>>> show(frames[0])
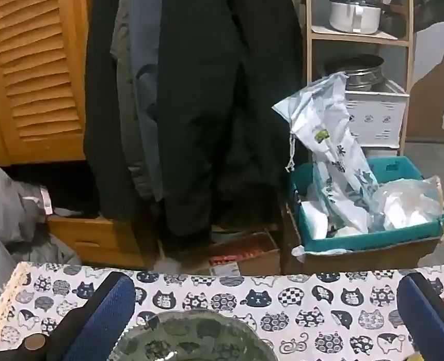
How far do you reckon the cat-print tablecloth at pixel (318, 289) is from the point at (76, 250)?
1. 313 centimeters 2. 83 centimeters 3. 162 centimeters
2
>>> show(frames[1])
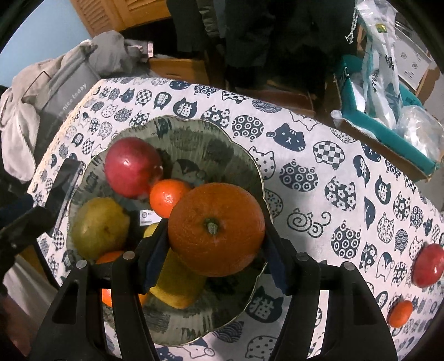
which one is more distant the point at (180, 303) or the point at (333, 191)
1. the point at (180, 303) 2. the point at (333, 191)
2
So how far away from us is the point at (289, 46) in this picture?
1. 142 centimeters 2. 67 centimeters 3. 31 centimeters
3
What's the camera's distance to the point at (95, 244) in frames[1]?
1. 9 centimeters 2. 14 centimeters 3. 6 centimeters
2
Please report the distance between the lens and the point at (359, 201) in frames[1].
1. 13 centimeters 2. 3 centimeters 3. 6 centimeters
1
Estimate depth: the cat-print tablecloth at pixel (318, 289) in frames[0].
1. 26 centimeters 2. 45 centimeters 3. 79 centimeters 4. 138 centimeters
2
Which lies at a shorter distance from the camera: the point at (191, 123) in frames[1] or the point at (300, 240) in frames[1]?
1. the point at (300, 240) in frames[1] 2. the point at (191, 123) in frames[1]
1
